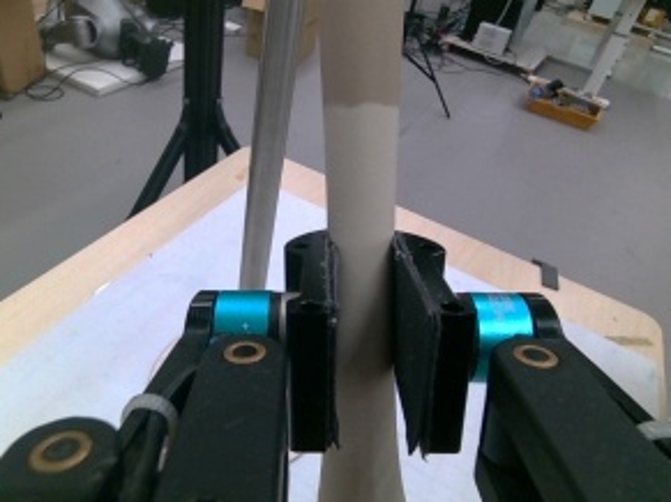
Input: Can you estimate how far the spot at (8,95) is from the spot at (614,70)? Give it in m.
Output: The distance is about 3.89 meters.
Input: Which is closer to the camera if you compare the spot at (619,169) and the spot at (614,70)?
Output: The spot at (619,169) is in front.
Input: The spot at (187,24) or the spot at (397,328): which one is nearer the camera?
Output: The spot at (397,328) is the nearer one.
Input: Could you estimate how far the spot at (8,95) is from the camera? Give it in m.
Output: About 1.89 meters.
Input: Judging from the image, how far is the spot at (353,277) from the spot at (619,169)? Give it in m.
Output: Approximately 2.74 meters.
